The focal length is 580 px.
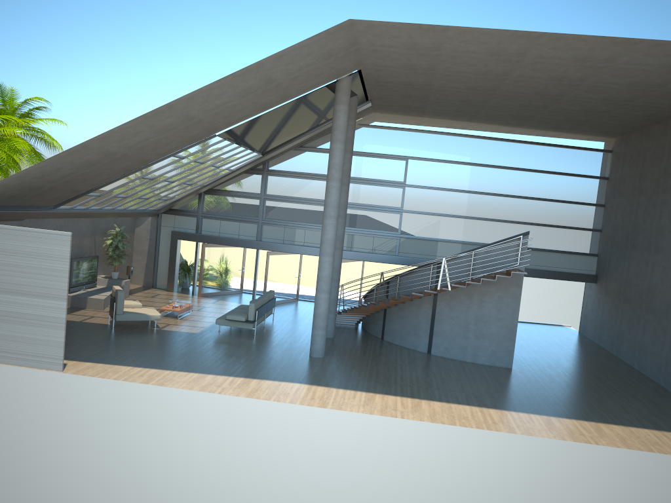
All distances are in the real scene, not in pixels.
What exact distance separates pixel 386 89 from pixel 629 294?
968 cm

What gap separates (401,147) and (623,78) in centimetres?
870

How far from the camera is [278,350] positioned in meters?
14.7

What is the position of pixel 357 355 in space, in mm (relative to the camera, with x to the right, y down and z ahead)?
(567, 2699, 15007)

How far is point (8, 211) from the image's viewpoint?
1315 centimetres

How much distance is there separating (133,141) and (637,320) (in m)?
14.6

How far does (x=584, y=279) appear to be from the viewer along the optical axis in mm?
20608

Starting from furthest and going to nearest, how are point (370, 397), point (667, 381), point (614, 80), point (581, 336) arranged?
point (581, 336), point (667, 381), point (614, 80), point (370, 397)

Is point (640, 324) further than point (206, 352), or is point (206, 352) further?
point (640, 324)

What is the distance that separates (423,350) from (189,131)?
27.7ft

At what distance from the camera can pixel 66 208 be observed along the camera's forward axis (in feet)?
50.5

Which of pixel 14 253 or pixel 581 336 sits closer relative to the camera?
pixel 14 253

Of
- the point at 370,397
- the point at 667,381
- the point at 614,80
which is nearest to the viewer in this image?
the point at 370,397

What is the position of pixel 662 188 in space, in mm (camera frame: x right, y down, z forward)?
(9161, -1770, 16264)

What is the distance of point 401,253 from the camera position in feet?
67.3

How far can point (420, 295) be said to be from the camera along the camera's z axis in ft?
48.3

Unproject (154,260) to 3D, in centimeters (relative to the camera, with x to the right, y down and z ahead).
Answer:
(-692, 36, 2221)

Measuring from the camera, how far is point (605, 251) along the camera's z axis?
20104mm

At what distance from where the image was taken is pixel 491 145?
20.3 m

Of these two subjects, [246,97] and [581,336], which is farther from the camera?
[581,336]

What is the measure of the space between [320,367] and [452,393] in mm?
3100

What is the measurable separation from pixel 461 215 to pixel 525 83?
7.14 metres

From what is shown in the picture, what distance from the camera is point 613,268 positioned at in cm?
1928
